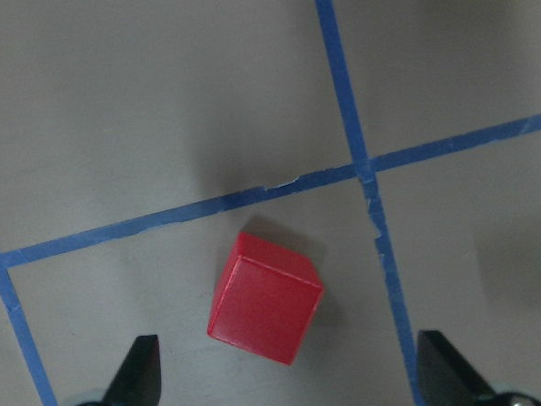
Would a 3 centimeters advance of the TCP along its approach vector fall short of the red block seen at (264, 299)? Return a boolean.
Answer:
True
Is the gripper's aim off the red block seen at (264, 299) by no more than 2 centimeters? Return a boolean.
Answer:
True
